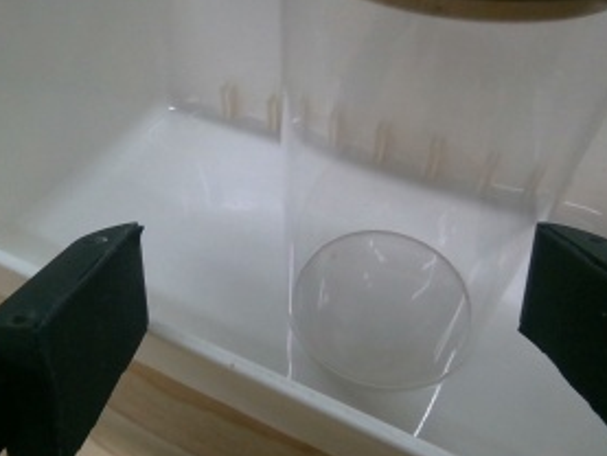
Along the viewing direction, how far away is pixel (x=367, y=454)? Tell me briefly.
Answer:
The estimated depth of pixel (x=367, y=454) from the camera is 107 mm.
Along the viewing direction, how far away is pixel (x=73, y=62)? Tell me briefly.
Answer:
The estimated depth of pixel (x=73, y=62) from the camera is 182 mm.
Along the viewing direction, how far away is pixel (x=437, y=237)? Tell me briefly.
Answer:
The estimated depth of pixel (x=437, y=237) from the camera is 183 mm.
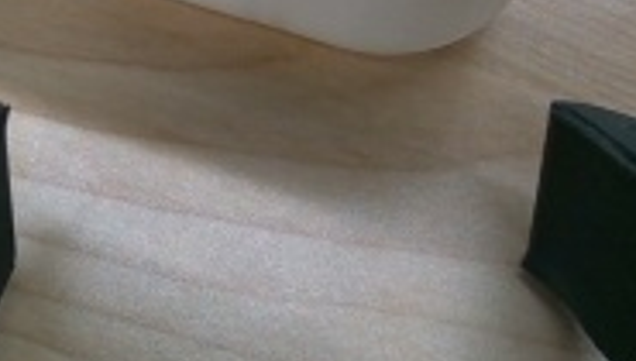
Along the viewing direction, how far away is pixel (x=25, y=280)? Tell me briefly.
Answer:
The estimated depth of pixel (x=25, y=280) from the camera is 103 mm.
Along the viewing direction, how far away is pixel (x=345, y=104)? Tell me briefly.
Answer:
The estimated depth of pixel (x=345, y=104) from the camera is 118 mm.
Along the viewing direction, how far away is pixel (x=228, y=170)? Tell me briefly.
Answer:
The estimated depth of pixel (x=228, y=170) from the camera is 112 mm.
